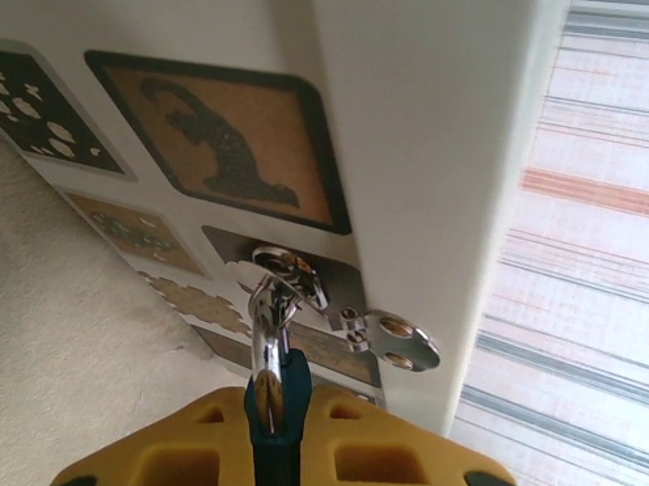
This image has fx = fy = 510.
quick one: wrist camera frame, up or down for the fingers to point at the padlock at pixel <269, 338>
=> It has to go up to point at the padlock at pixel <269, 338>.
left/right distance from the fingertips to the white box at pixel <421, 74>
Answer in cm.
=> Approximately 1.1 cm to the right.
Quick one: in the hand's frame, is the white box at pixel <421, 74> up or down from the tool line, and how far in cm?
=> 6.5 cm up in the wrist view.
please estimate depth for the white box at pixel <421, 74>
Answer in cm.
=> Looks like 4.1 cm.
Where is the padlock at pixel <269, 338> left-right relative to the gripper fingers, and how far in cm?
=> 0.1 cm to the left, roughly.
